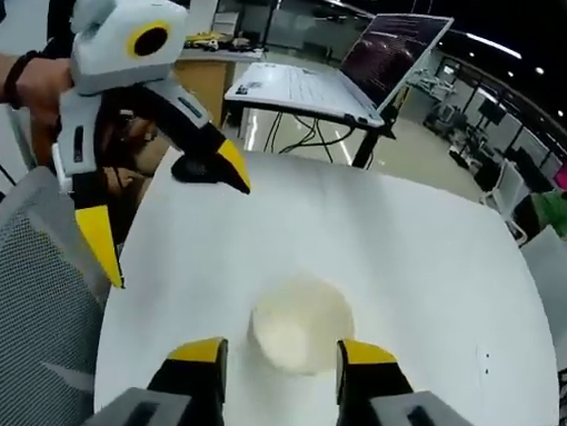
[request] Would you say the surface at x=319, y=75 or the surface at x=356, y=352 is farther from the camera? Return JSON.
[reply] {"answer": "surface at x=319, y=75"}
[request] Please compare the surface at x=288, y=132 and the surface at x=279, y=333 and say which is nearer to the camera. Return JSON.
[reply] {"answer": "surface at x=279, y=333"}
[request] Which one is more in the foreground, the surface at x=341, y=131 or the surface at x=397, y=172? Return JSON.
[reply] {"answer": "surface at x=397, y=172"}
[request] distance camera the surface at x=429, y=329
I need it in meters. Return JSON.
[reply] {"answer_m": 0.280}
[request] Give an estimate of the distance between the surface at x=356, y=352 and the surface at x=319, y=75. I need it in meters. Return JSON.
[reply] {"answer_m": 0.625}
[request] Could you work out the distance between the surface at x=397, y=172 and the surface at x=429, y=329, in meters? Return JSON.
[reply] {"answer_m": 2.113}
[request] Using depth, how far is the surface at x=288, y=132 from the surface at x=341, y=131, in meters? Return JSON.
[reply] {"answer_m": 0.717}
